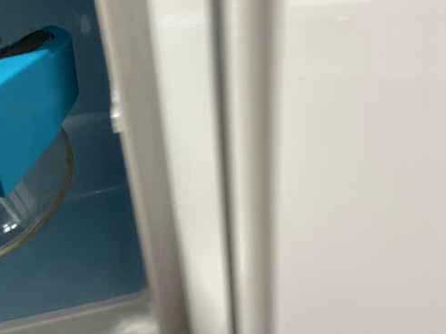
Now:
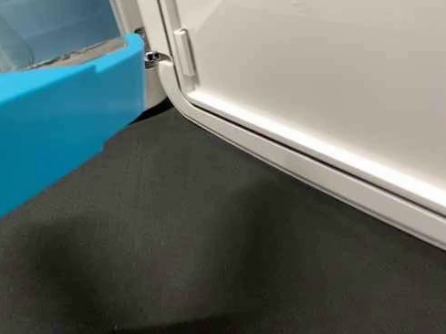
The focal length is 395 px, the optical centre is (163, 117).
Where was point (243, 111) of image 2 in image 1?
out of view
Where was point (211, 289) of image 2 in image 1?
out of view
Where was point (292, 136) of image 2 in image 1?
out of view
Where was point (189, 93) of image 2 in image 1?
out of view
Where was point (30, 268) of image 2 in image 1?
out of view
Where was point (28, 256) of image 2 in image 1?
out of view
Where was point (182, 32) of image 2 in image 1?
out of view
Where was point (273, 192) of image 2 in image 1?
out of view
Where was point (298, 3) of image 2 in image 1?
out of view
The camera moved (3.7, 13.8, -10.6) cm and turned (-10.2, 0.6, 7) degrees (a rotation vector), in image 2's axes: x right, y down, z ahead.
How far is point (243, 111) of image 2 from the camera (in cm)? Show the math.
Same point in image 1: out of view, so can't triangulate
Depth by eye: about 25.9 cm
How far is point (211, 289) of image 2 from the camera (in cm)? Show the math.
Same point in image 1: out of view, so can't triangulate
Depth by eye: about 20.8 cm
